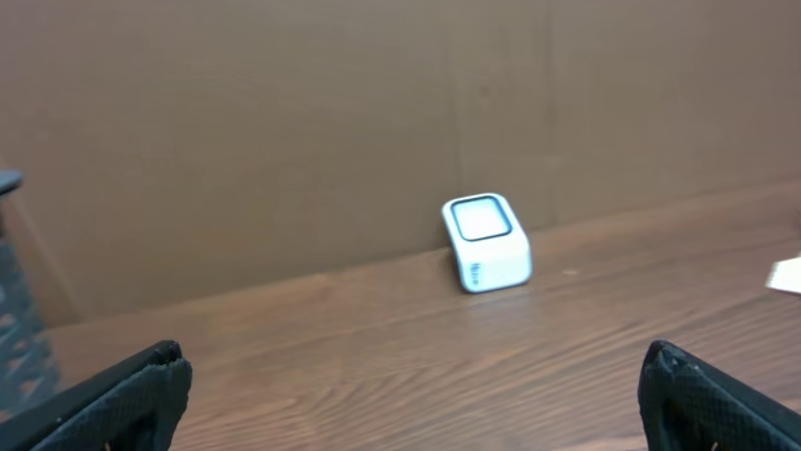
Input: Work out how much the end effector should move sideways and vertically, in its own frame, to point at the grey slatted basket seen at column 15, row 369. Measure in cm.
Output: 25.8 left, 14.9 down
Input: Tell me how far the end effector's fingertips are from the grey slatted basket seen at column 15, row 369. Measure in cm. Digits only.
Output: 32.9
